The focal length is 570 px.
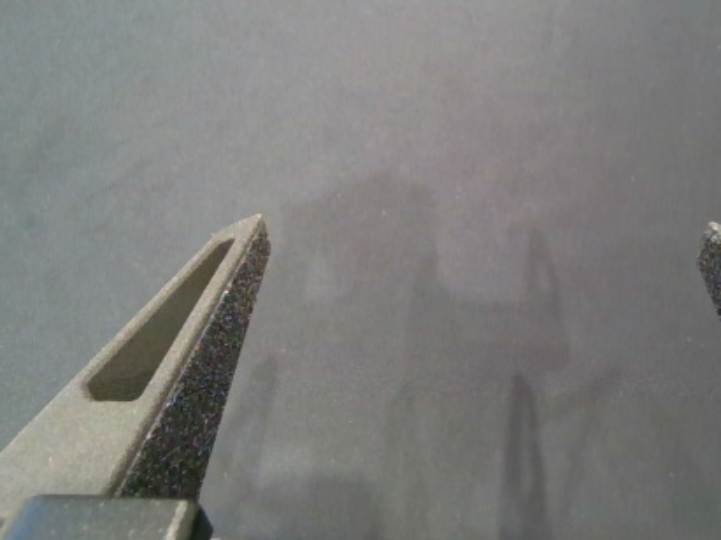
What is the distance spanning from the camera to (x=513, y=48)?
0.282m

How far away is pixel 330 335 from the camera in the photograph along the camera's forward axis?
22.9 centimetres

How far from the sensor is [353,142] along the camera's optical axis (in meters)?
0.257

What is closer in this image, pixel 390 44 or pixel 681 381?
pixel 681 381

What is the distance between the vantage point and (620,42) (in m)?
0.289

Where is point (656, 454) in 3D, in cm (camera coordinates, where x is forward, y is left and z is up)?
(22.0, -12.1, -7.6)

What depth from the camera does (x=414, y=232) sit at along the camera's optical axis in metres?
0.245

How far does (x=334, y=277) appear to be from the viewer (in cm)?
23.6

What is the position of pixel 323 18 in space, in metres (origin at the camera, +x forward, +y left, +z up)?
(0.277, 0.017, 0.123)

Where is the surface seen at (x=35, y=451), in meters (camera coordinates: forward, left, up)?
(0.075, 0.039, -0.022)

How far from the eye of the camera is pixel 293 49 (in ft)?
0.887

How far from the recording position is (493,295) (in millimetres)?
238

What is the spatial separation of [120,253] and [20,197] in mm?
45

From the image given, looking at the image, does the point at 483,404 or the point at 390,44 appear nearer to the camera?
the point at 483,404

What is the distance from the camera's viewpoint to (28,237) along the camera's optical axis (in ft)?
0.766

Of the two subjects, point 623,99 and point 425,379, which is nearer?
point 425,379

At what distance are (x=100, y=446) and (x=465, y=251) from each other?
0.617 ft

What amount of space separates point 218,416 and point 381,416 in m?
0.127

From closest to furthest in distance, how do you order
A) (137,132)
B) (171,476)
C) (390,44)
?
1. (171,476)
2. (137,132)
3. (390,44)

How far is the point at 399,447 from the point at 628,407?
9.8 centimetres

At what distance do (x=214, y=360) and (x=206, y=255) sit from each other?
0.076 ft

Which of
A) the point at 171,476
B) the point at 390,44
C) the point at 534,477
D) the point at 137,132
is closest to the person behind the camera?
the point at 171,476

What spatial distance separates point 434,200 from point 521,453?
11.2 centimetres
